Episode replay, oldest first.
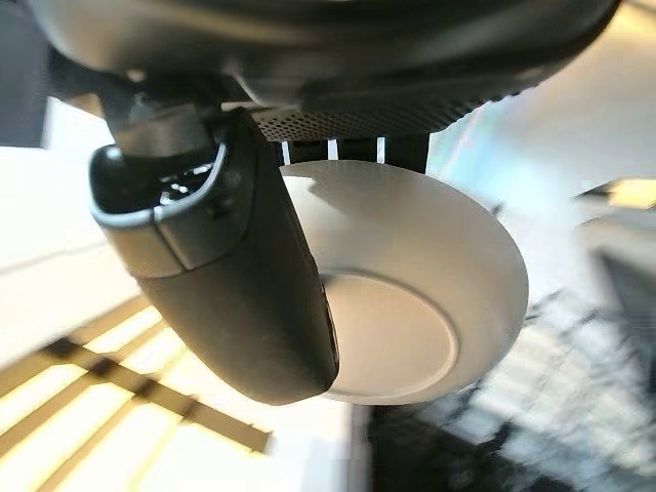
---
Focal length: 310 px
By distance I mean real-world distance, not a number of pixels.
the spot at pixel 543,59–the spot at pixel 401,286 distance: 2.9 inches
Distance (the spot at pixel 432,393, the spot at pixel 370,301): 3.2 inches
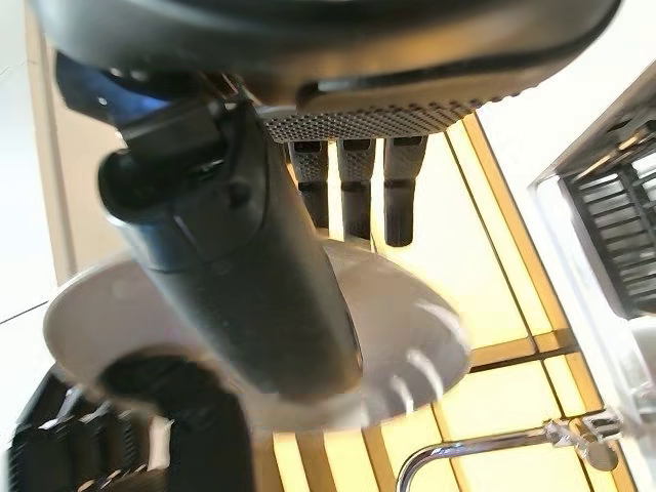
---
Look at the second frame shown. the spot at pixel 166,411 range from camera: 4.2 inches
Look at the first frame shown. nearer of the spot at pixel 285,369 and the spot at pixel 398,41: the spot at pixel 398,41
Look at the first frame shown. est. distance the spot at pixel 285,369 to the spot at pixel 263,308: 1.0 inches
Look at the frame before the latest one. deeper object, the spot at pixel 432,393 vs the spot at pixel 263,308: the spot at pixel 432,393
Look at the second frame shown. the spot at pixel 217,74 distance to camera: 2.0 inches
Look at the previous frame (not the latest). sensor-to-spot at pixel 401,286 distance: 4.4 inches
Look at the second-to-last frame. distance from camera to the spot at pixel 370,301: 4.7 inches
